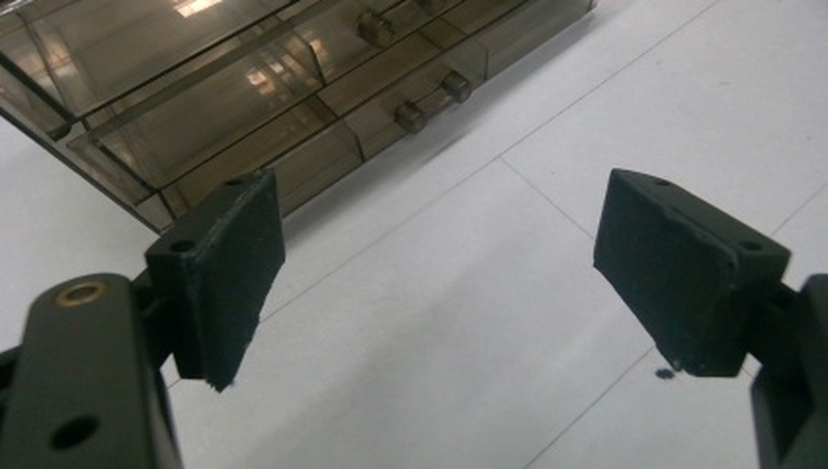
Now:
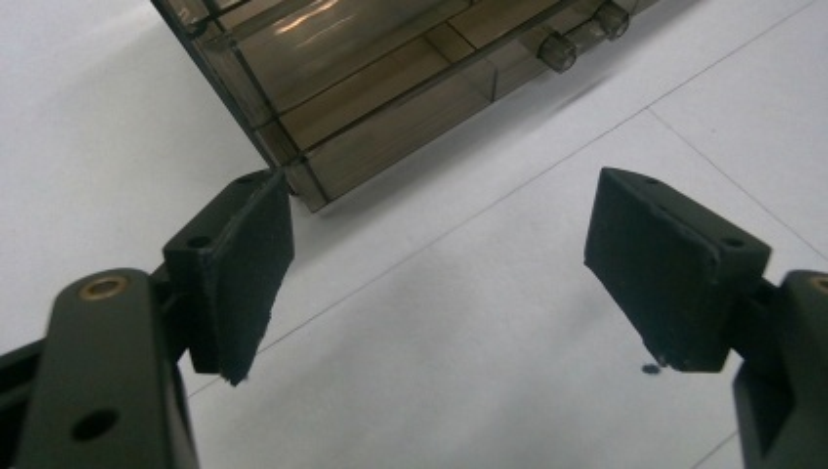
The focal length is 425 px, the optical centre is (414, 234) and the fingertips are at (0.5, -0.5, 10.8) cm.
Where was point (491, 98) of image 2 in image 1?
[362, 159]
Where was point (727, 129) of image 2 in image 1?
[564, 171]
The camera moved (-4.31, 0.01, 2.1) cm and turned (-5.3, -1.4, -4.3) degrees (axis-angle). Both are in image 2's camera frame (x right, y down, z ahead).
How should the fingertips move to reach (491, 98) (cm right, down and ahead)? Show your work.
Match in image 1: (362, 159)
Lens distortion: small
Corrected for the turn = (362, 159) rotated by (5.3, 1.4, 4.3) degrees = (379, 115)
Shift in x = 379 - 491 = -112 px
Pixels from centre = 379 - 414 = -35 px
Depth = (focal length * move right - pixels from centre * move ahead) / shift = (425 * (-4.31) - (-35) * 2.1) / (-112) = (-1831.75 - (-73.5)) / (-112) = -1758.25 / (-112) = 15.7 cm
Right of the camera = (x - centre x) * depth / focal length = (491 - 414) * 15.7 / 425 = 2.8 cm
Down from the camera = (y - centre y) * depth / focal length = (98 - 234) * 15.7 / 425 = -5.0 cm
Offset = (right, down, depth) - fingertips = (2.8, -5.0, 15.7) - (0.5, -0.5, 10.8) = (2.3, -4.5, 4.9) cm
Between the fingers? no
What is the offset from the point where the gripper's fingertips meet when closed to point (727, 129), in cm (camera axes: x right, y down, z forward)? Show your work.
Match in image 1: (564, 171)
Lens distortion: small
Corrected for the turn = (564, 171) rotated by (5.3, 1.4, 4.3) degrees = (584, 142)
Shift in x = 584 - 727 = -143 px
Pixels from centre = 584 - 414 = 170 px
Depth = (focal length * move right - pixels from centre * move ahead) / shift = (425 * (-4.31) - 170 * 2.1) / (-143) = (-1831.75 - 357) / (-143) = -2188.75 / (-143) = 15.3 cm
Right of the camera = (x - centre x) * depth / focal length = (727 - 414) * 15.3 / 425 = 11.3 cm
Down from the camera = (y - centre y) * depth / focal length = (129 - 234) * 15.3 / 425 = -3.8 cm
Offset = (right, down, depth) - fingertips = (11.3, -3.8, 15.3) - (0.5, -0.5, 10.8) = (10.8, -3.3, 4.5) cm
Between the fingers? no
